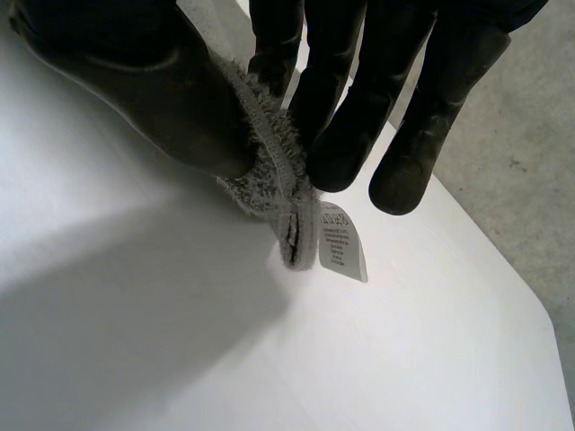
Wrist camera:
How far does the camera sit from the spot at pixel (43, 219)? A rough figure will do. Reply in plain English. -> From the viewpoint of this photo, the spot at pixel (43, 219) is 15 cm away.
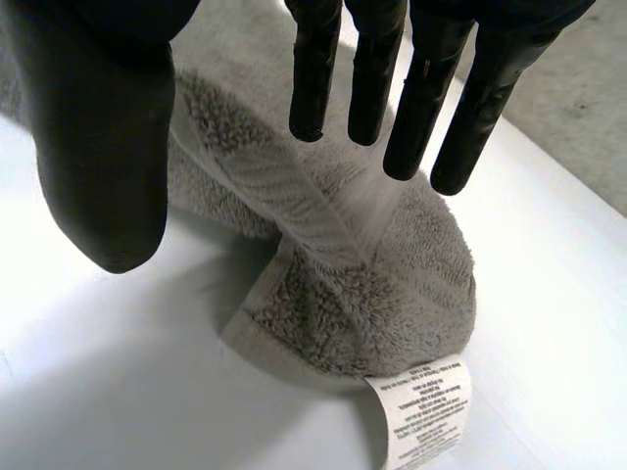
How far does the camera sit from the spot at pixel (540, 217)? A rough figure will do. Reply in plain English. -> From the viewpoint of this photo, the spot at pixel (540, 217) is 40 cm away.
